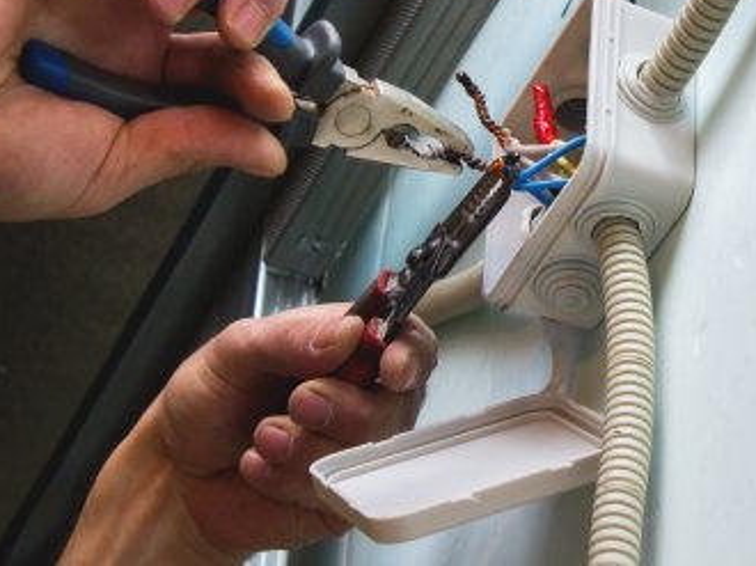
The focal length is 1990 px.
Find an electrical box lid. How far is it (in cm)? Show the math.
Pixel: (463, 468)
Edge pixels: (324, 500), (601, 429)
Span in pixels = sqrt((601 - 324)^2 + (500 - 429)^2) = 286 px
True span ≈ 8.5 cm
Depth = focal length * true span / span in pixels = 1990 * 8.5 / 286 = 59.1 cm
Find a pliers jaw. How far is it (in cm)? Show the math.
Pixel: (390, 127)
Edge pixels: (321, 106), (473, 152)
Span in pixels = sqrt((473 - 321)^2 + (152 - 106)^2) = 159 px
True span ≈ 5.5 cm
Depth = focal length * true span / span in pixels = 1990 * 5.5 / 159 = 68.8 cm
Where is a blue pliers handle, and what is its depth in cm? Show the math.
Pixel: (140, 97)
Edge pixels: (19, 65), (337, 53)
Span in pixels = sqrt((337 - 19)^2 + (65 - 53)^2) = 318 px
True span ≈ 10.7 cm
Depth = focal length * true span / span in pixels = 1990 * 10.7 / 318 = 67.0 cm
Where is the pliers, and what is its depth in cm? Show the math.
Pixel: (298, 67)
Edge pixels: (33, 40), (468, 136)
Span in pixels = sqrt((468 - 33)^2 + (136 - 40)^2) = 445 px
True span ≈ 15.3 cm
Depth = focal length * true span / span in pixels = 1990 * 15.3 / 445 = 68.4 cm
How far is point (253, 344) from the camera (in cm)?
75.4
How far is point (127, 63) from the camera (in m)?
0.699
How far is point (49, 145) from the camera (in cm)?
68.6
